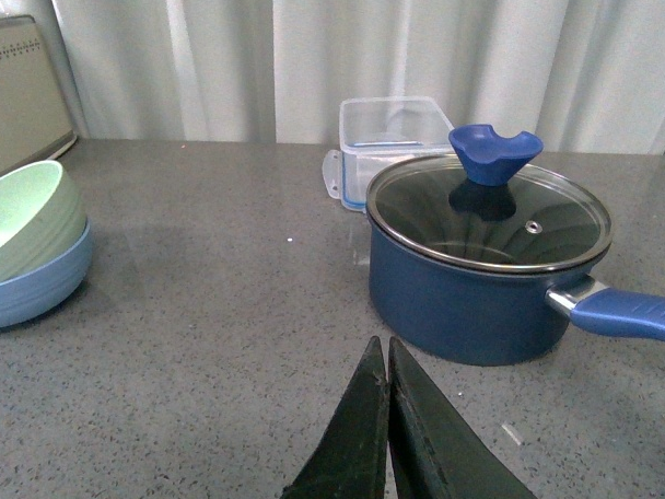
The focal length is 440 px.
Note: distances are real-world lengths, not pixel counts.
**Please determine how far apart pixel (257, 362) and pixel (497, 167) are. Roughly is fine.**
About 21 cm

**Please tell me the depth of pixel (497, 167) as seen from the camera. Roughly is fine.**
About 28 cm

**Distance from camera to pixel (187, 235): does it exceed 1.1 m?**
No

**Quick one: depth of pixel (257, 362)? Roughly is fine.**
About 31 cm

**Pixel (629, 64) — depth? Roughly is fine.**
About 59 cm

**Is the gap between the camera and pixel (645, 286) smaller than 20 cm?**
No

